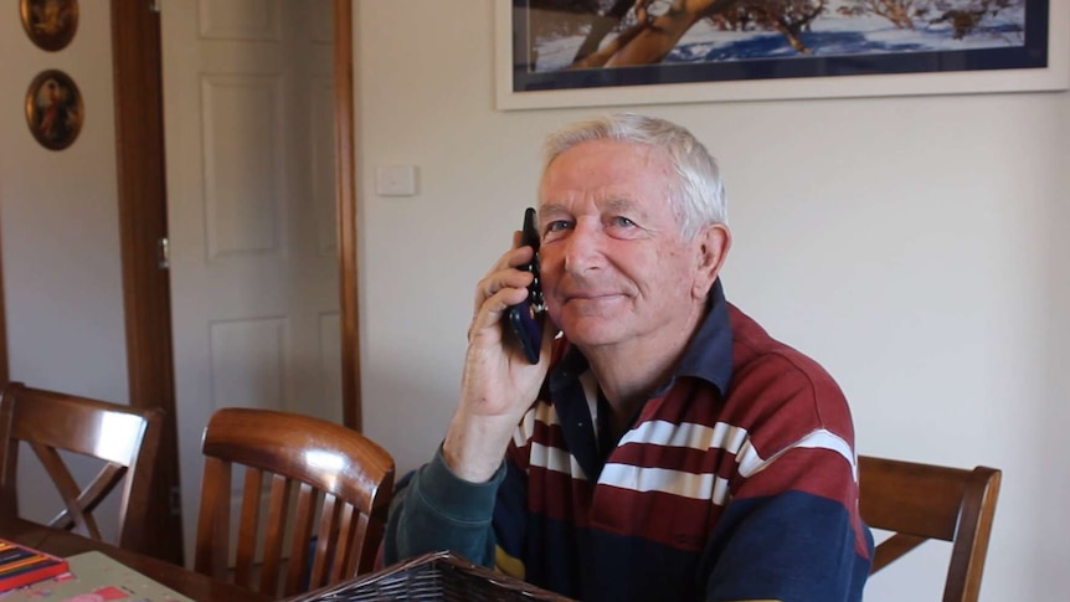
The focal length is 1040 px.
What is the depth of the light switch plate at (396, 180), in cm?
269.5
